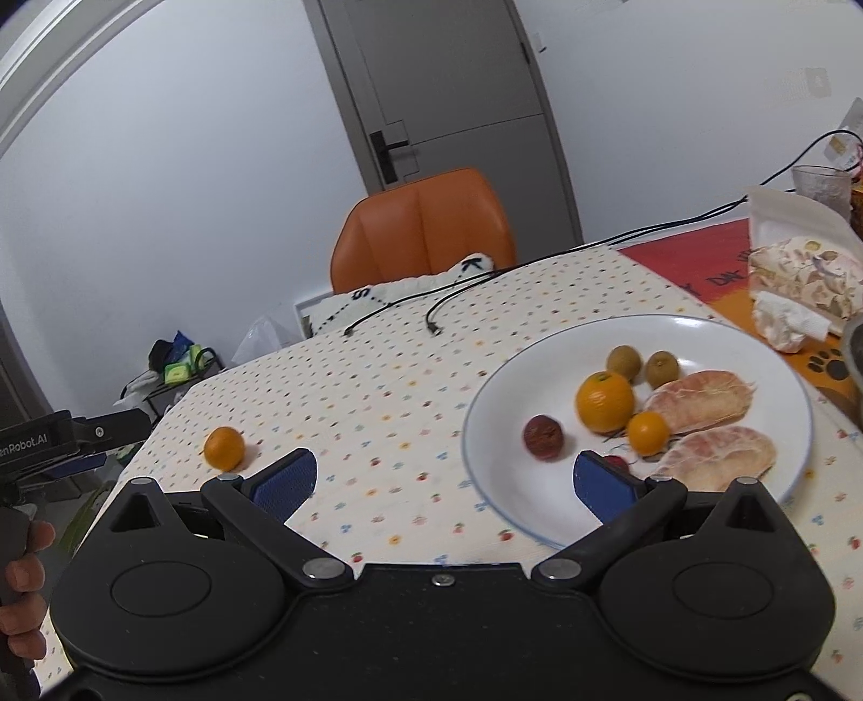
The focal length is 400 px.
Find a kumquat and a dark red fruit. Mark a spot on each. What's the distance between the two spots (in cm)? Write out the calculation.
Kumquat: at (648, 432), depth ≈ 20.3 cm
Dark red fruit: at (543, 437), depth ≈ 22.9 cm
Difference across the image ≈ 5.6 cm
Depth difference = 22.9 - 20.3 = 2.6 cm
Straight-line distance = sqrt(difference across the image^2 + depth difference^2) = sqrt(5.6^2 + 2.6^2) = 6.2 cm
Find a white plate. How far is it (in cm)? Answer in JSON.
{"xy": [518, 389], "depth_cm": 27.5}
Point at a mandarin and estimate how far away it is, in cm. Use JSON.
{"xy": [604, 402], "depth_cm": 22.7}
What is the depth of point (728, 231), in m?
0.495
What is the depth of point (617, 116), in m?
1.071
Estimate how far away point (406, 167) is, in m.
1.597
